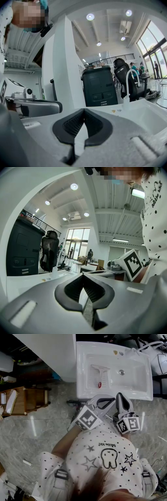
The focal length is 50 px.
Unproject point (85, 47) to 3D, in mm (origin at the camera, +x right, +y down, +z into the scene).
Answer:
(192, -4290, 5086)

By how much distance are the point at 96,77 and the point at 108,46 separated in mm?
6496

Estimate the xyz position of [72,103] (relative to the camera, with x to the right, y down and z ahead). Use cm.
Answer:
(-9.3, 17.1, 39.8)

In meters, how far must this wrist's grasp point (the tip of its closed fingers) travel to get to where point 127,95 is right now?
0.438

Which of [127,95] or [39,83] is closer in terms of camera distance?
[127,95]

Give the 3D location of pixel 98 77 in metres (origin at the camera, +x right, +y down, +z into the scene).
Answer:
(0.230, -0.096, 0.758)

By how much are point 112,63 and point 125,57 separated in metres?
1.874

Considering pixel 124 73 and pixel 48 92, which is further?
pixel 48 92

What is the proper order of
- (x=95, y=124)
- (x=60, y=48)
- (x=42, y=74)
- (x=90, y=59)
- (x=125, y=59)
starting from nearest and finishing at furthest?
1. (x=95, y=124)
2. (x=60, y=48)
3. (x=42, y=74)
4. (x=125, y=59)
5. (x=90, y=59)

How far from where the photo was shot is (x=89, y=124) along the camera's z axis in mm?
81

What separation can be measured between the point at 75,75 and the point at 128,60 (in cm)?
646.0

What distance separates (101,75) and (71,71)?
0.510 m

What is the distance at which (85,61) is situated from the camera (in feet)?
20.548

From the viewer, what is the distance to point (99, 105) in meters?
0.735

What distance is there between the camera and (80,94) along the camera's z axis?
53.2 cm

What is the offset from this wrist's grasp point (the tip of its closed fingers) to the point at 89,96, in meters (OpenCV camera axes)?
(0.102, 0.162, 0.674)

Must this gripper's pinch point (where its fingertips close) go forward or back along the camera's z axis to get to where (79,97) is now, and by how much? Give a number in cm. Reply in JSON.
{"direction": "forward", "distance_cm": 39.4}

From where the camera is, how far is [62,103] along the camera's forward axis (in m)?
0.446

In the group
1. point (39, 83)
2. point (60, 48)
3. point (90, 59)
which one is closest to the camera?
point (60, 48)

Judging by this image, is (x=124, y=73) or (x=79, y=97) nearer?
(x=79, y=97)

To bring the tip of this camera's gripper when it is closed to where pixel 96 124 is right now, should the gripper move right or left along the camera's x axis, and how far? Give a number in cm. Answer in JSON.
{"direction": "right", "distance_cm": 2.5}

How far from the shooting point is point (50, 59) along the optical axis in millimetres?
1159

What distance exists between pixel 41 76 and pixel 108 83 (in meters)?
4.315

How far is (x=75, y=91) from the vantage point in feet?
1.498

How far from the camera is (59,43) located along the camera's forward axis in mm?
446

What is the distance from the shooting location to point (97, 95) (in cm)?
75.1

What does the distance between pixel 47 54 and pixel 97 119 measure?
1691mm
